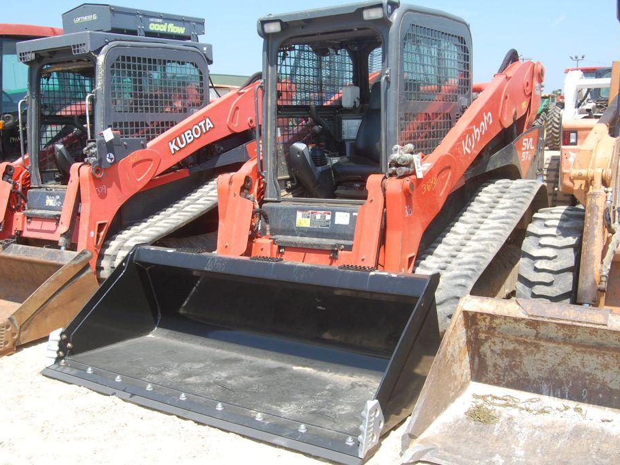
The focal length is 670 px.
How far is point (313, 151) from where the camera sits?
514 centimetres

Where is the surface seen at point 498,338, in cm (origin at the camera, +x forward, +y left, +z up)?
(319, -90, -51)

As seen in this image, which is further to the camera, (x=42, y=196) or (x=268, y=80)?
(x=42, y=196)

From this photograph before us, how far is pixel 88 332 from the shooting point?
4.20 meters

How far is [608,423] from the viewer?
293 centimetres

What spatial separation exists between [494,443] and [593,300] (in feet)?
3.43

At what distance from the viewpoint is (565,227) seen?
4.09 m

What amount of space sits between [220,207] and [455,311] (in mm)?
2234

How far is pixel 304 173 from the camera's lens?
491cm

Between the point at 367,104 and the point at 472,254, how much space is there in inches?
86.5

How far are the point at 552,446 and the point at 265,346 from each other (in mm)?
1887

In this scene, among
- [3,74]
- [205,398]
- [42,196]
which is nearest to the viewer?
[205,398]

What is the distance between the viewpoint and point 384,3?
13.8 ft

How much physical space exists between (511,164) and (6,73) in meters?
6.32

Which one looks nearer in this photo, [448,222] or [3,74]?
[448,222]

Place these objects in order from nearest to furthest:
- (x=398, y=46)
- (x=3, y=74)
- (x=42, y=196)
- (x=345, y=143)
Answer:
(x=398, y=46) < (x=345, y=143) < (x=42, y=196) < (x=3, y=74)

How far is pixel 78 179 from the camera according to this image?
582cm

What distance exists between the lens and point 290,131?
526 centimetres

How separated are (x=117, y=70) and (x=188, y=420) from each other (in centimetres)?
394

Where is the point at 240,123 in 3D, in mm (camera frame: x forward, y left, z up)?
(7012, 735, 1148)

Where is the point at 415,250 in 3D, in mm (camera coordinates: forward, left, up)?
(4168, -659, -111)

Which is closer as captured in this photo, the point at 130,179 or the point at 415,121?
the point at 415,121

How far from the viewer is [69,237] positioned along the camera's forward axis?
19.0 feet
